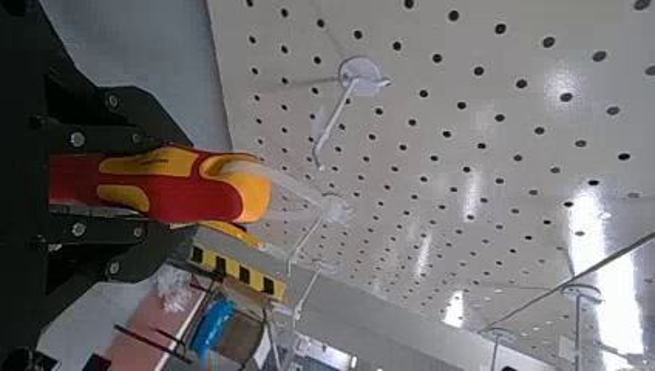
distance camera to pixel (530, 240): 0.324 m
more remote of pixel (152, 323) and pixel (434, 313): pixel (152, 323)
farther from camera (pixel (371, 180) vs pixel (380, 251)): pixel (380, 251)
pixel (374, 268) range from camera: 0.479 m
distance camera to pixel (62, 27): 0.396 m
